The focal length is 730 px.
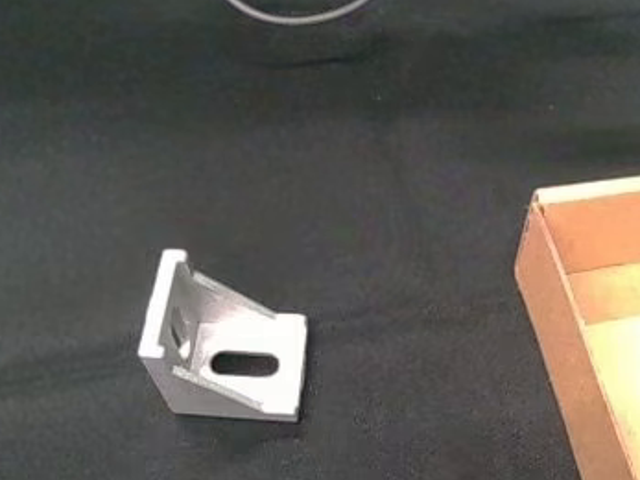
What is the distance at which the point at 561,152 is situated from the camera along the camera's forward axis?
0.941ft

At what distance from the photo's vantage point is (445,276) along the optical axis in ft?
0.83

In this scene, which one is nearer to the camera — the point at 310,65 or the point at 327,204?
the point at 327,204

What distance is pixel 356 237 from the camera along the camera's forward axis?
0.868ft

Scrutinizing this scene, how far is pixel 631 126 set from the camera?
0.965ft

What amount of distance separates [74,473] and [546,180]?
196 mm

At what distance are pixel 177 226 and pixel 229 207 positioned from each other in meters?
0.02

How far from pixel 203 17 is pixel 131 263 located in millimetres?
138

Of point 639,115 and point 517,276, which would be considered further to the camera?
point 639,115

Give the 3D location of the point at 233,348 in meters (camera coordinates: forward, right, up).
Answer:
(0.231, -0.027, -0.035)

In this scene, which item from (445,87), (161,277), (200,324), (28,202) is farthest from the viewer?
(445,87)

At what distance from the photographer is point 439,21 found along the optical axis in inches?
13.28

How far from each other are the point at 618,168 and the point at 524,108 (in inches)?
1.82

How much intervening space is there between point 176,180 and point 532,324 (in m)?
0.14

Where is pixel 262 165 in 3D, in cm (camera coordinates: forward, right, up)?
(28.7, -2.2, 2.8)

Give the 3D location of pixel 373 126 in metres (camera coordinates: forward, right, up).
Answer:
(0.298, 0.022, 0.045)

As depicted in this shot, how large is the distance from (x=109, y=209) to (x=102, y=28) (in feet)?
0.35

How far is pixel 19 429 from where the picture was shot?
224 mm

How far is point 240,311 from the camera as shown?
0.23m

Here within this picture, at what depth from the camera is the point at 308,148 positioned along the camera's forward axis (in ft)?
0.96

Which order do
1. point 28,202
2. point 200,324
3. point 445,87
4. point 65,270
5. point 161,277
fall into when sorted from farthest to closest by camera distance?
point 445,87 → point 28,202 → point 65,270 → point 200,324 → point 161,277

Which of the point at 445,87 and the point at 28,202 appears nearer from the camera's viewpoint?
the point at 28,202

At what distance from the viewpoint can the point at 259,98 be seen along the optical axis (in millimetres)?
310
